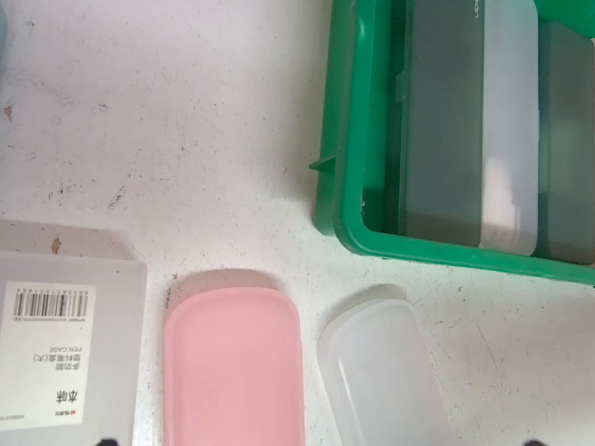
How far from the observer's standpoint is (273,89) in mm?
256

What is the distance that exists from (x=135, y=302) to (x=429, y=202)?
18.6 centimetres

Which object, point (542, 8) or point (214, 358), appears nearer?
point (214, 358)

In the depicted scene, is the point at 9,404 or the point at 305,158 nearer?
the point at 9,404

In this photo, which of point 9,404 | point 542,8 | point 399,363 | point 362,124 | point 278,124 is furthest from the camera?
point 542,8

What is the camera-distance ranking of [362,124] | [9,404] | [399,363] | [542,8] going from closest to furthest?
1. [9,404]
2. [362,124]
3. [399,363]
4. [542,8]

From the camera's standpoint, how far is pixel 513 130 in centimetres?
31.5

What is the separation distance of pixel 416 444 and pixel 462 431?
0.162ft

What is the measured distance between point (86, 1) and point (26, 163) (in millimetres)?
84

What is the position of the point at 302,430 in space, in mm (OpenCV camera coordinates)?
(4, 112, 230)

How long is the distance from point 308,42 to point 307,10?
2.0 centimetres

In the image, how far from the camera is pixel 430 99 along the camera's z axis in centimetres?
27.4

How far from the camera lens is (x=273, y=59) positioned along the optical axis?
0.258 metres

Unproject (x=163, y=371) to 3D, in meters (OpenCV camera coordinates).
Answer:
(-0.071, 0.074, 0.218)

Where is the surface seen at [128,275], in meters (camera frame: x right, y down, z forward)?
(-0.077, 0.023, 0.190)

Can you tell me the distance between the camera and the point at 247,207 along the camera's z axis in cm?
24.3

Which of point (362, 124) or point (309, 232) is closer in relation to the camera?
point (362, 124)

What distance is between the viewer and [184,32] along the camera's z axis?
0.773ft

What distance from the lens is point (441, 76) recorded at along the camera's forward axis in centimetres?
28.0

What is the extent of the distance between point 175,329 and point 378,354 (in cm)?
13.6

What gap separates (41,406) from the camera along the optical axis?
0.172 metres

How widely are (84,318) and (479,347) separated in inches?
10.98

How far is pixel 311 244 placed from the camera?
25.9 cm
